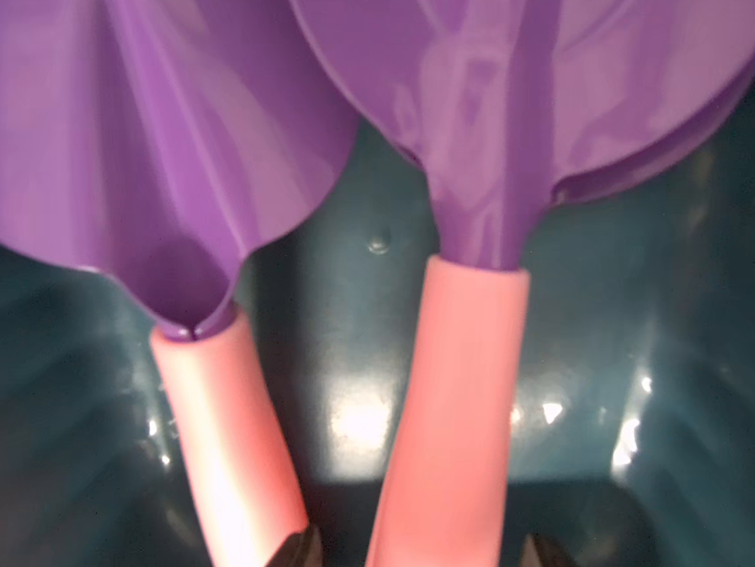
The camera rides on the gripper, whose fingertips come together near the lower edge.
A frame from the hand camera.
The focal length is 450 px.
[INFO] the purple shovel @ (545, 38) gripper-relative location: right 1.8 cm, then up 9.0 cm, then forward 1.3 cm
